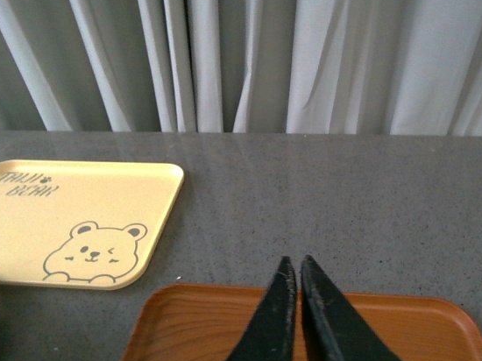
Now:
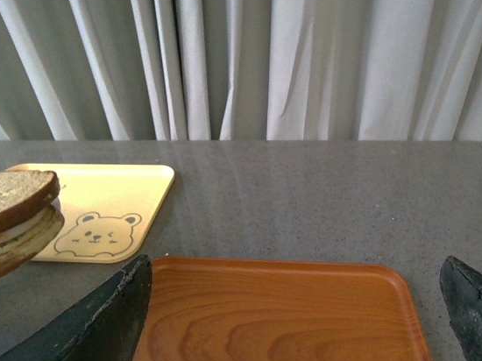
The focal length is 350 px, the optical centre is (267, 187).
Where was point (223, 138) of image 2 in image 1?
[237, 131]
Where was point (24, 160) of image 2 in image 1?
[12, 155]
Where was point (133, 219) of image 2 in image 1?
[137, 231]
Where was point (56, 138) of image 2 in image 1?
[48, 129]
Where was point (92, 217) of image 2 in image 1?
[89, 228]
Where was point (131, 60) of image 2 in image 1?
[132, 39]
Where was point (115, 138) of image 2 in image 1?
[114, 129]
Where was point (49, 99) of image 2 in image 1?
[39, 84]
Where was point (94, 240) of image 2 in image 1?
[91, 258]
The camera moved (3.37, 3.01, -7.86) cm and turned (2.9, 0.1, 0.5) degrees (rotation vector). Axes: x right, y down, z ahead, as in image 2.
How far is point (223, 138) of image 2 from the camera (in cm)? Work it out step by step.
Same point in image 1: (237, 131)
Lens distortion: small
Corrected for the turn = (237, 131) rotated by (-2.9, -0.1, -0.5) degrees = (236, 149)
Disparity in x = 236 - 223 = 13 px
Pixels from centre = 236 - 267 = -31 px
Depth = (focal length · move right - pixels from centre · move ahead) / disparity = (350 · 3.37 - (-31) · (-7.86)) / 13 = (1179.5 - 243.66) / 13 = 935.84 / 13 = 72.0 cm
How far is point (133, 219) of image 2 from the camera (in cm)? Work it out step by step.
Same point in image 1: (137, 231)
Lens distortion: small
Corrected for the turn = (137, 231) rotated by (-2.9, -0.1, -0.5) degrees = (136, 250)
Disparity in y = 250 - 219 = 31 px
Pixels from centre = 250 - 187 = 63 px
Depth = (focal length · move down - pixels from centre · move ahead) / disparity = (350 · 3.01 - 63 · (-7.86)) / 31 = (1053.5 - (-495.18)) / 31 = 1548.68 / 31 = 50.0 cm
